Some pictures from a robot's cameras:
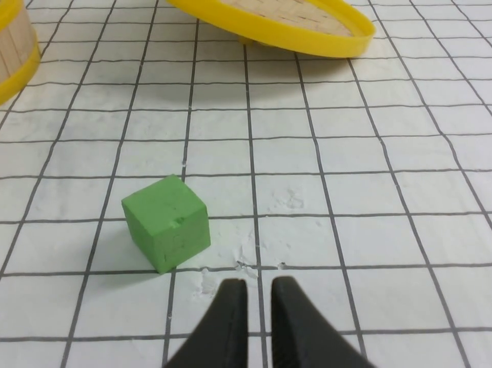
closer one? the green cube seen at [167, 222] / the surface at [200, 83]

the green cube seen at [167, 222]

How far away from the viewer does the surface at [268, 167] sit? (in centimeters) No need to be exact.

about 30 centimeters

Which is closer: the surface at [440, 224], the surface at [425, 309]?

the surface at [425, 309]

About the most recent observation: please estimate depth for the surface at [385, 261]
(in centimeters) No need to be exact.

about 25 centimeters

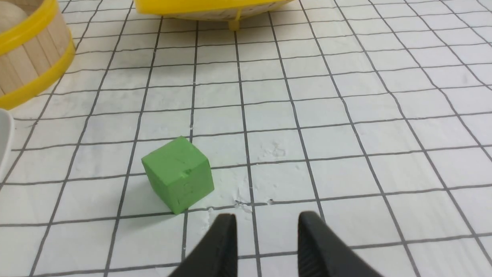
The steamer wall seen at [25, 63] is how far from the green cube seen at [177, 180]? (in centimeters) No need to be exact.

about 21 centimeters

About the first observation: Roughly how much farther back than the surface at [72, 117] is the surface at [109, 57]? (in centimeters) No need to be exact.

about 7 centimeters

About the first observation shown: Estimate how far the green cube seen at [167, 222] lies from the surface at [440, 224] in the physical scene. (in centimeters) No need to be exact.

about 16 centimeters

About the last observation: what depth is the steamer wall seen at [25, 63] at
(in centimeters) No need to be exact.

about 32 centimeters

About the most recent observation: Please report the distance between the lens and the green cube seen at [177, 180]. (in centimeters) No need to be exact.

about 21 centimeters

